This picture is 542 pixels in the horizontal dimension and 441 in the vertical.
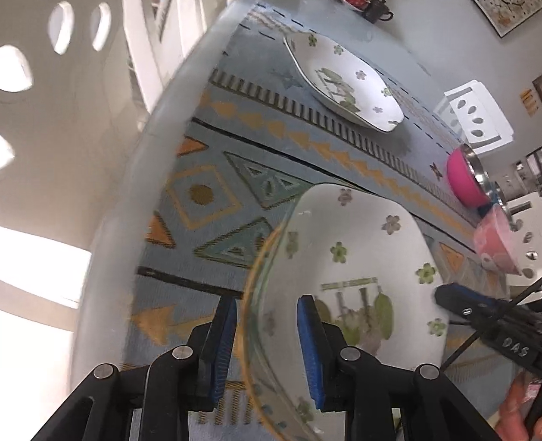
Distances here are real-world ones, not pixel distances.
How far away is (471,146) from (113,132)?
1.027 metres

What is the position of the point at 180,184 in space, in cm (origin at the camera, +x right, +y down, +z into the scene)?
(-6.4, -2.6, 17.8)

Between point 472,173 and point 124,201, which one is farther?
point 472,173

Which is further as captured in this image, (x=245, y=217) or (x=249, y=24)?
(x=249, y=24)

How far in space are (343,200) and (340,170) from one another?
0.087 metres

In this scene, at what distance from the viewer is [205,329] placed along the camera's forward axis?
90 millimetres

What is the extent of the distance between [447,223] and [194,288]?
14.68 inches

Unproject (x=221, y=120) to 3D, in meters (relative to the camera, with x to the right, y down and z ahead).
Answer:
(-0.042, -0.088, 0.217)

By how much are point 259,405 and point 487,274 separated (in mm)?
494

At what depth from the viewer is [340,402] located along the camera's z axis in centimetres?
6.2

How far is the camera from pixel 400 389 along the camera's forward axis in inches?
2.40

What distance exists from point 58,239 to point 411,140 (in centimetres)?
50.4

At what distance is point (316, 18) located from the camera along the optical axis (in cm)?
45.5

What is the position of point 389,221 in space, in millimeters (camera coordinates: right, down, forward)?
(96, 0, 199)

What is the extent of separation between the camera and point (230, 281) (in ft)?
0.553

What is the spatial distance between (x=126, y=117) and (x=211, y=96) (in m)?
0.140

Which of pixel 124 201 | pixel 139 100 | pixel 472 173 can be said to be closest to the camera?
pixel 124 201

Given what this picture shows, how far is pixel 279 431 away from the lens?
114 mm

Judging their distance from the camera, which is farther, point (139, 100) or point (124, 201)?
point (139, 100)

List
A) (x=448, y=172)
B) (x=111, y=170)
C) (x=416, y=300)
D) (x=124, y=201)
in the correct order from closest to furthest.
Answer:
(x=124, y=201), (x=416, y=300), (x=111, y=170), (x=448, y=172)

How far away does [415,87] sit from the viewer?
0.562 meters

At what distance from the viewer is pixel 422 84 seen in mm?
625

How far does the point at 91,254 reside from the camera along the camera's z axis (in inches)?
5.37
